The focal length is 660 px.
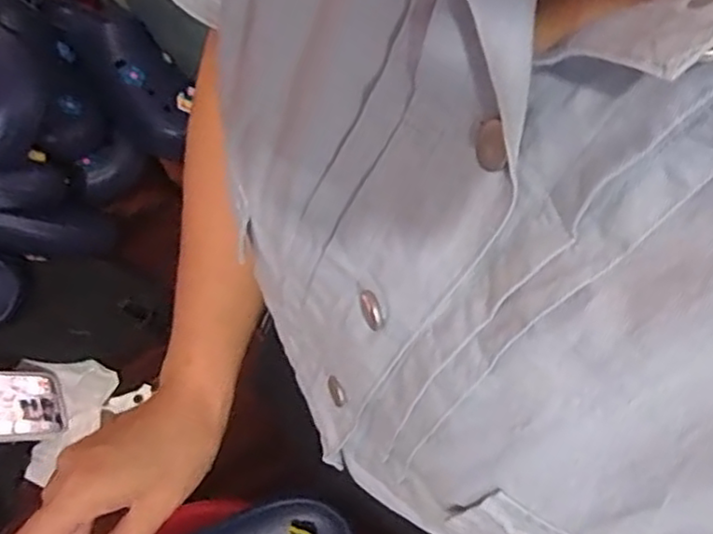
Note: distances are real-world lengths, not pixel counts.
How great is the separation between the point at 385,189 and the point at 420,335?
0.167ft

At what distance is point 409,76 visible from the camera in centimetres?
20.4

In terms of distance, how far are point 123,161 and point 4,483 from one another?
43.5cm

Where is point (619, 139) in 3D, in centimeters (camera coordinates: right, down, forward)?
(6.3, -3.0, 15.2)

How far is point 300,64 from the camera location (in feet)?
0.766

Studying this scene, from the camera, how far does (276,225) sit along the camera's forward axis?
10.53 inches

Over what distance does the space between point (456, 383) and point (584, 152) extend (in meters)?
0.089

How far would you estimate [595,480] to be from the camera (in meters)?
0.196

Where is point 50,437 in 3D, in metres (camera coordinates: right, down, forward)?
(-0.346, 0.198, 0.792)

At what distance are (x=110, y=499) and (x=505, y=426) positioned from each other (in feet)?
0.872

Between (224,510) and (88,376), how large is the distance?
420mm

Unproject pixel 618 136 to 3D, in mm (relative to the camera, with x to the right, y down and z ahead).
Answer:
(62, -31, 153)

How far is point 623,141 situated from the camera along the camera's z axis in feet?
0.495

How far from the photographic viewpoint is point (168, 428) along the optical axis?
0.398 metres

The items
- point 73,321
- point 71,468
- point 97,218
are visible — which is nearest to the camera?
point 71,468

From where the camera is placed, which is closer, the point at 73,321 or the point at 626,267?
the point at 626,267

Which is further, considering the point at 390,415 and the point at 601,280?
the point at 390,415

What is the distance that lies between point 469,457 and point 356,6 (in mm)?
152

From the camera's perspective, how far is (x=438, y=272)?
0.214 m

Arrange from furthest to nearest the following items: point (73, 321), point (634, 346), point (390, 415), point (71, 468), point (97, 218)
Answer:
point (97, 218)
point (73, 321)
point (71, 468)
point (390, 415)
point (634, 346)

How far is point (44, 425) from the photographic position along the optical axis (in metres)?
0.785

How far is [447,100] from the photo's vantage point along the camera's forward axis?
194mm

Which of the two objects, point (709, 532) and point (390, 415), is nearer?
point (709, 532)
